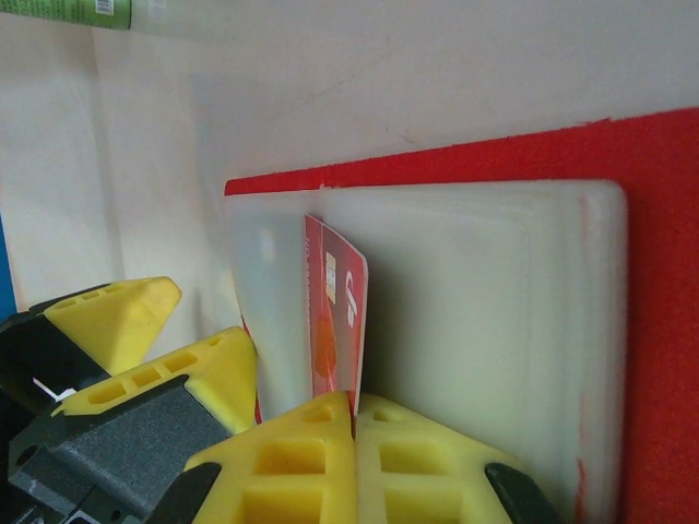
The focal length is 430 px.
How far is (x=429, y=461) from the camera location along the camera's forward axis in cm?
7.3

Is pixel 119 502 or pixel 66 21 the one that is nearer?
pixel 119 502

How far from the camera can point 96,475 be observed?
0.385 ft

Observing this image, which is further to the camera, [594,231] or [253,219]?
[253,219]

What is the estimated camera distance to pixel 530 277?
65 millimetres

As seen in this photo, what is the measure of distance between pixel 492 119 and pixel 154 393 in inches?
4.60

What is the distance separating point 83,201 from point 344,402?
624 mm

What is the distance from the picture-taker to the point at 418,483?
2.36 inches

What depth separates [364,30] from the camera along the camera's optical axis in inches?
3.80

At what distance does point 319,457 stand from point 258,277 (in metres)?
0.091

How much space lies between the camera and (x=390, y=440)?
0.072m

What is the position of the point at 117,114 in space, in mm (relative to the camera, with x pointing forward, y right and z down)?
(456, -247, -159)

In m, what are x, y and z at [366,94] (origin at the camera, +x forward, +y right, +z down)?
(0.099, 0.004, -0.039)

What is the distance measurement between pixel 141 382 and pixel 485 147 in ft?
0.418

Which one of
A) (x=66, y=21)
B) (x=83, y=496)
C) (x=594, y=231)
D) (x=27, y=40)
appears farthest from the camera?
(x=27, y=40)

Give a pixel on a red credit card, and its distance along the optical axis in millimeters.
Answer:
(336, 311), 102 millimeters

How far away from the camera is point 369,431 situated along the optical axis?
74 mm

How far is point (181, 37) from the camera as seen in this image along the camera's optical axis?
0.714ft
